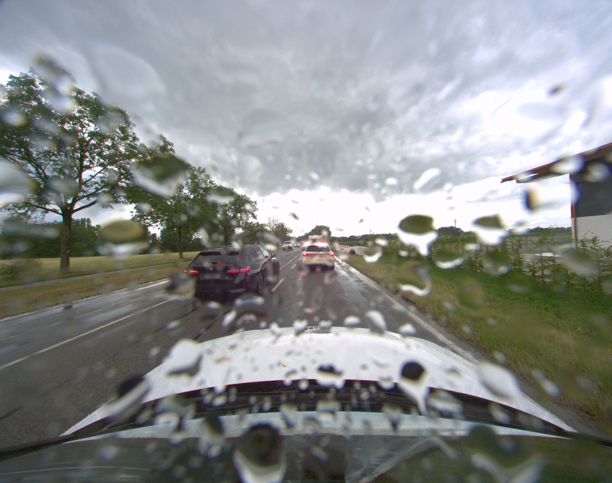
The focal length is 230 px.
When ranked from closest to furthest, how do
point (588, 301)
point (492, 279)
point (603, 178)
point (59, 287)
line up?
point (588, 301) < point (492, 279) < point (59, 287) < point (603, 178)

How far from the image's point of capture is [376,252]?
27332 mm

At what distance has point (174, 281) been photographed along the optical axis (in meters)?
5.13

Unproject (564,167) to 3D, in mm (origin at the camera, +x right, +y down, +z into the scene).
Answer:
(22992, -6481, 20684)

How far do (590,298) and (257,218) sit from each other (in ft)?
141

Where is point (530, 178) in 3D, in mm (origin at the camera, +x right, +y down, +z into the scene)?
(19922, -5474, 20689)

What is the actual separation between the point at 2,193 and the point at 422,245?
23575mm

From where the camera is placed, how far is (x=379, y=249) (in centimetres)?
2546

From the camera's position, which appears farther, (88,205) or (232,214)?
(232,214)

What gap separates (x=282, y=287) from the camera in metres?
7.70

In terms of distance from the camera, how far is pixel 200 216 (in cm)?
2494

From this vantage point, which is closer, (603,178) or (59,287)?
(59,287)

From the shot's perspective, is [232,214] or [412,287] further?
[232,214]

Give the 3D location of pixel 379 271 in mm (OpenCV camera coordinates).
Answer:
(3094, 1372, 10183)

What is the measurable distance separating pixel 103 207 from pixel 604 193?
37017mm

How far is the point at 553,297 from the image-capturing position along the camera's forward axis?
6327 millimetres

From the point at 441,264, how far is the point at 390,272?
4608 mm

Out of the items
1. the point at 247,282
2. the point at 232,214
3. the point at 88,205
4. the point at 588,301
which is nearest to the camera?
the point at 247,282

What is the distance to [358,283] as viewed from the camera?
8.25 meters

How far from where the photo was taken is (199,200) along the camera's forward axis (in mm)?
31559

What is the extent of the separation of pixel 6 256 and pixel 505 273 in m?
132

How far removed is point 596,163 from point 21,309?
3535cm

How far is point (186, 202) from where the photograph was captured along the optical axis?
82.7 feet
